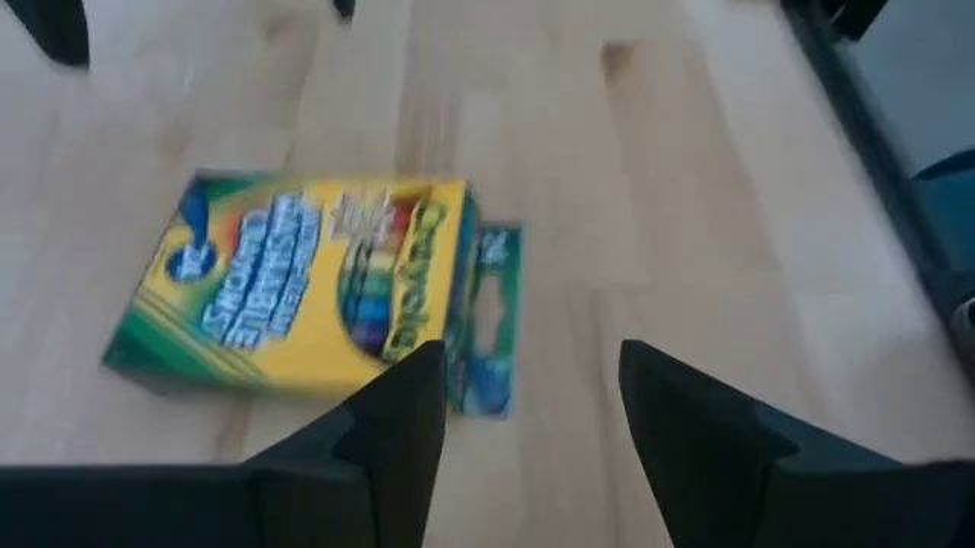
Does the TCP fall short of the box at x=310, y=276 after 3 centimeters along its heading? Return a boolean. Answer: True
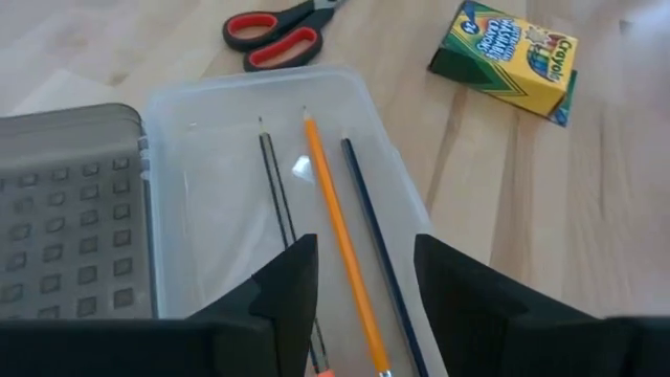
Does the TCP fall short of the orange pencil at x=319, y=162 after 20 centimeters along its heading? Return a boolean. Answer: False
